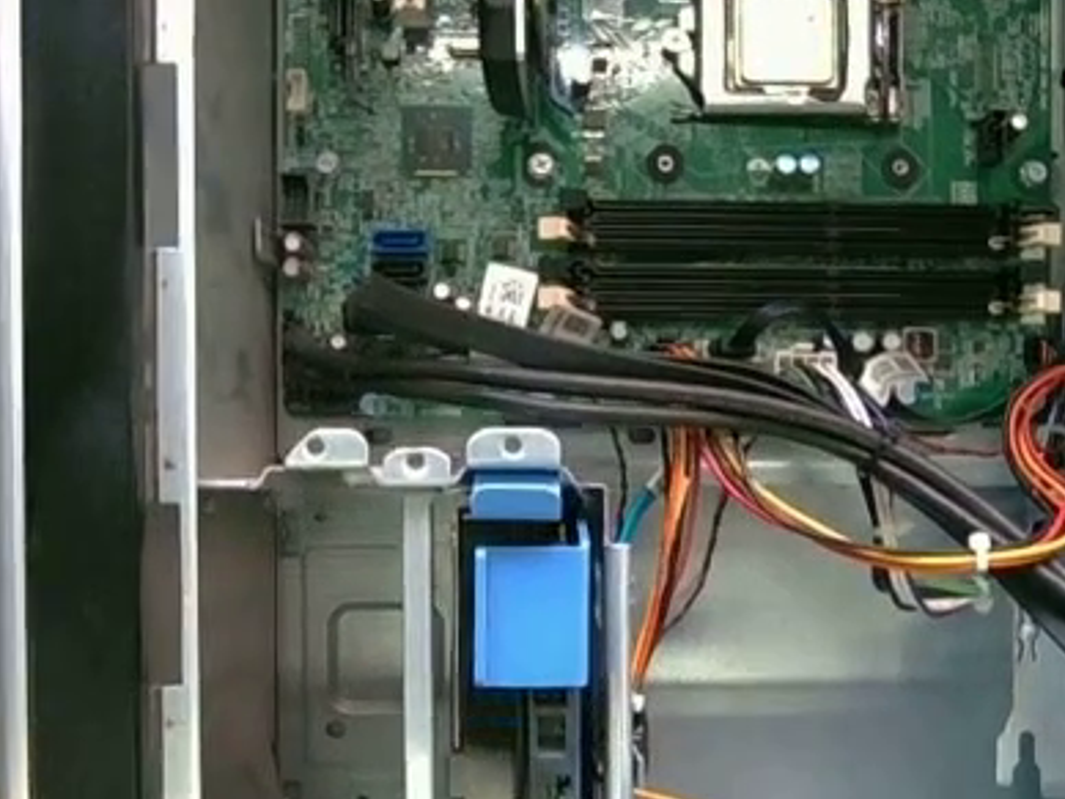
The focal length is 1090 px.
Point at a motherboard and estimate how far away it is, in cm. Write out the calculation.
Pixel: (632, 91)
Opposite edges: (281, 126), (1049, 126)
Span in the image = 1049 - 281 = 768 px
Real span ≈ 24.4 cm
Distance = focal length * real span / span in the image = 1090 * 24.4 / 768 = 34.6 cm
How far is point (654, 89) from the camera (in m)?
0.340
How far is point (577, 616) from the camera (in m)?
0.202
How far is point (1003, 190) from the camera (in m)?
0.346
